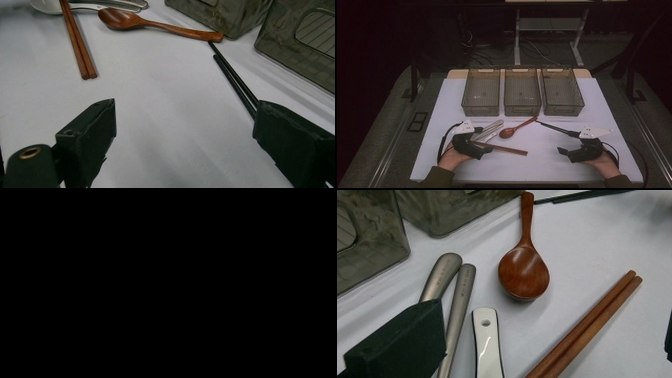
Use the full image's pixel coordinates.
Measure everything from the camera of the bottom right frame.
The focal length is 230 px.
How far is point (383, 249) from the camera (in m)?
0.16
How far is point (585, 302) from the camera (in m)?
0.20
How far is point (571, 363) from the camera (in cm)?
15.5
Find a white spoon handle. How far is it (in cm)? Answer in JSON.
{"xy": [486, 359], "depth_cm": 14.0}
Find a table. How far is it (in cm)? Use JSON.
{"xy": [639, 245], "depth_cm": 27.1}
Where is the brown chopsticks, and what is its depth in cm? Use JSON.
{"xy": [570, 345], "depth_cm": 15.8}
